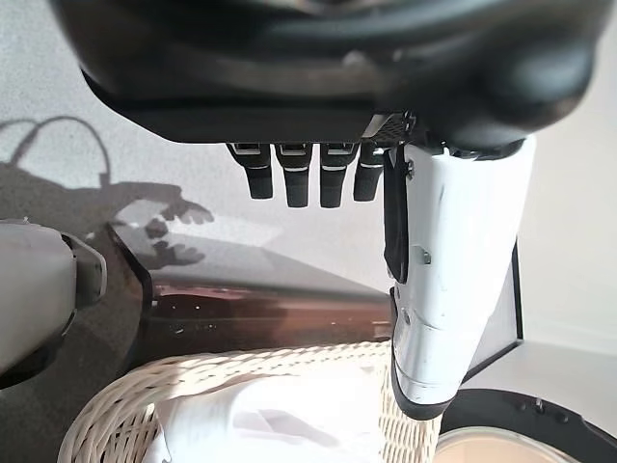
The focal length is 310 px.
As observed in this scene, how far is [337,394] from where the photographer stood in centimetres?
22.6

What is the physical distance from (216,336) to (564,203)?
1516 mm

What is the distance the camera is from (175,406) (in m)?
0.154

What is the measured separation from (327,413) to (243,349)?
76 mm

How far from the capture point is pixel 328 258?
0.774 metres

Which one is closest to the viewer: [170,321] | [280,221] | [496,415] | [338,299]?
[170,321]

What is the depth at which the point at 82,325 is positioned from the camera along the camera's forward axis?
0.453 m

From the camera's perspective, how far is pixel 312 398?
204mm

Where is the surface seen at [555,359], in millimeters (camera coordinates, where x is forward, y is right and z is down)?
(1225, 931, 522)

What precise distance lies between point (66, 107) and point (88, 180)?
0.109 m

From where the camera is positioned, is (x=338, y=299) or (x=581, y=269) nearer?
(x=338, y=299)

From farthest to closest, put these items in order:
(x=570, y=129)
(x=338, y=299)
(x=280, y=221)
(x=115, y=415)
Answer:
(x=570, y=129), (x=280, y=221), (x=338, y=299), (x=115, y=415)

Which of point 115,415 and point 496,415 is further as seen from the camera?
point 496,415

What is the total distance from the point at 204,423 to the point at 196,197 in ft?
1.569

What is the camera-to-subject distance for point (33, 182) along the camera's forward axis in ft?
1.408

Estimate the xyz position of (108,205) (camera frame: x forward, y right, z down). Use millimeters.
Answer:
(484, -329, -32)

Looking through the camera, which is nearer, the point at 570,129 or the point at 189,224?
the point at 189,224

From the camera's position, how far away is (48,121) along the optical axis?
442 mm

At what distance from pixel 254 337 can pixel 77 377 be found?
14.99 inches

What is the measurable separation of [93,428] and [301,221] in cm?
60.0

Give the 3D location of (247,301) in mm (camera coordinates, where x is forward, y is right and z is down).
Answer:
(244, -56, 59)

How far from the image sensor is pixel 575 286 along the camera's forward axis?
50.91 inches

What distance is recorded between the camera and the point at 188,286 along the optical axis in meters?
0.217
